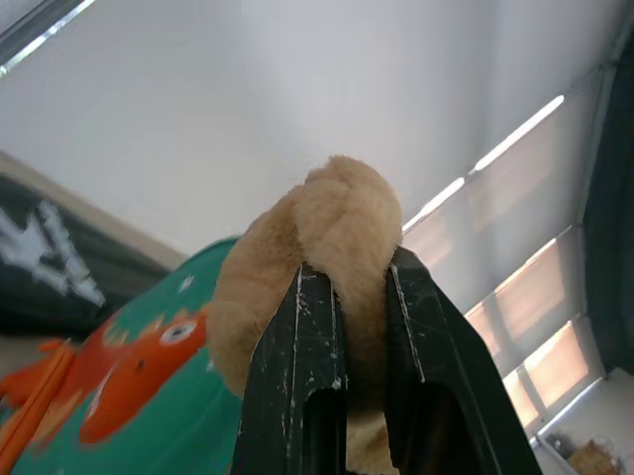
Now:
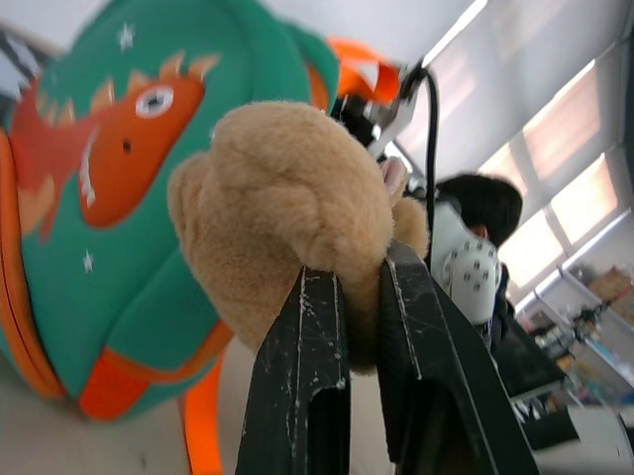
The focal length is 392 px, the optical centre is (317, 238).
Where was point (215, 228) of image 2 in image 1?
moved
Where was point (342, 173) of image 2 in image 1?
moved
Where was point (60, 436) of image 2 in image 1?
out of view
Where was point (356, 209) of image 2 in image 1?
moved
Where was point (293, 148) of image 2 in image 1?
moved
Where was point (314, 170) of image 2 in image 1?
moved
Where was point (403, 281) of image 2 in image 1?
on the gripper
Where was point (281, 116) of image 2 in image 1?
moved
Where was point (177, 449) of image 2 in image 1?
out of view
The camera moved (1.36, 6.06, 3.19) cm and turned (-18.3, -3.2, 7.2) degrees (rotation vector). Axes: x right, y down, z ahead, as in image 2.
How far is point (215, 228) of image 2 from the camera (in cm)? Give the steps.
Match in image 1: it moved, so can't triangulate
Depth by eye: about 9.6 cm
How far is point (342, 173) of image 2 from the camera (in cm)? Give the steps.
Match in image 1: it moved, so can't triangulate
Depth by eye: about 8.0 cm
